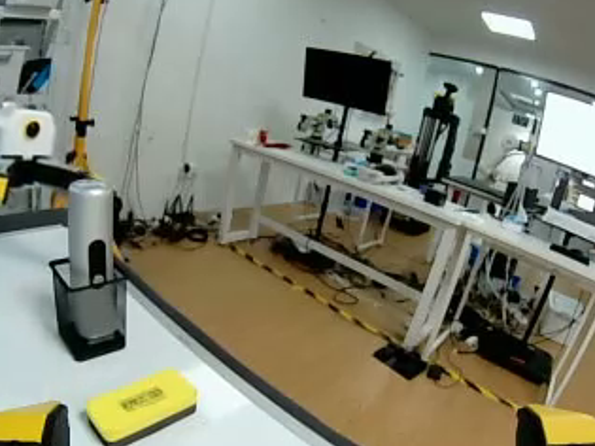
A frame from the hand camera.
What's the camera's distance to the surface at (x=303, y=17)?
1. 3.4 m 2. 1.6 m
1
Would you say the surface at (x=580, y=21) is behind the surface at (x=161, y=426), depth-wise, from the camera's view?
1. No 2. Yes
2
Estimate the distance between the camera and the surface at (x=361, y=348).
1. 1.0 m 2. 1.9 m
2
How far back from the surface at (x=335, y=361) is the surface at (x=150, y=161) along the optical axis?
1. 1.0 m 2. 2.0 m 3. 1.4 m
1
